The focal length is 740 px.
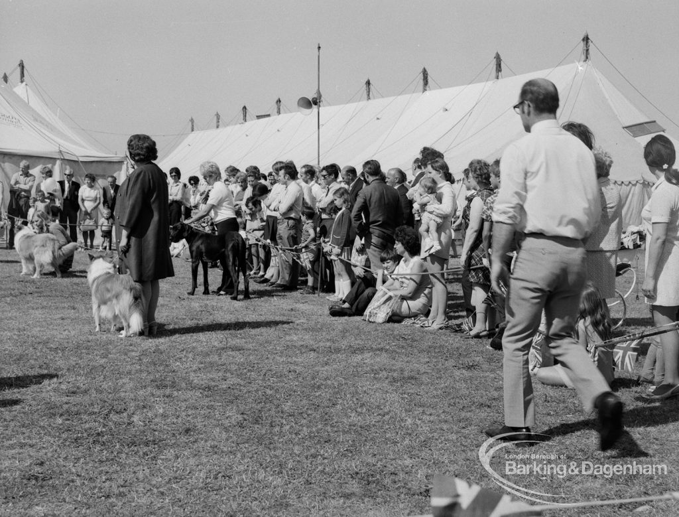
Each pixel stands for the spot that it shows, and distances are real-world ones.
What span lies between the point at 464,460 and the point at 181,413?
180cm

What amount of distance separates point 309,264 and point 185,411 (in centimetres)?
645

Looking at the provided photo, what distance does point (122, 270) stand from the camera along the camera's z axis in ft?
23.9

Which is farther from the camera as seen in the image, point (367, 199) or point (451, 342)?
point (367, 199)

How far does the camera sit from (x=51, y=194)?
16.8 meters

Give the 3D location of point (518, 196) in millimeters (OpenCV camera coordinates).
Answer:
(875, -305, 3613)

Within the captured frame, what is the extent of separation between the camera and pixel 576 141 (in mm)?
3699

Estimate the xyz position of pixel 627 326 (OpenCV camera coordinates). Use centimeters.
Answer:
(308, 73, 788)

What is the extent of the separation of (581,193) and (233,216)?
7.23m

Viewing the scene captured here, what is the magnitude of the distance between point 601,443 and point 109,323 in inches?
218

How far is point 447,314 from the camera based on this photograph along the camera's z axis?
9.06 m

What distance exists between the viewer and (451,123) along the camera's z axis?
2267 centimetres

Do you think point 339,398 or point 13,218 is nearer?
point 339,398

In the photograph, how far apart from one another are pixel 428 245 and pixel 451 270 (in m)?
0.72

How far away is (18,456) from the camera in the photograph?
3.77 metres

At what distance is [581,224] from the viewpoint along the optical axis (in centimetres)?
359

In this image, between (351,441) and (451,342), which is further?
(451,342)

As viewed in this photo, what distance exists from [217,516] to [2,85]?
21166 millimetres

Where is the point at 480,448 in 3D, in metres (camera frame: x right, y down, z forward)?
(0.76, 1.02, 3.96)

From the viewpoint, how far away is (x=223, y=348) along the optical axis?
660 cm

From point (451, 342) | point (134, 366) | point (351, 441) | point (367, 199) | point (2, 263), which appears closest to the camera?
point (351, 441)

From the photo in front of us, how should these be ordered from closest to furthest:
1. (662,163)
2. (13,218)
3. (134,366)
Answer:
(662,163)
(134,366)
(13,218)

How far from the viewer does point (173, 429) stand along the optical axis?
4.27 m
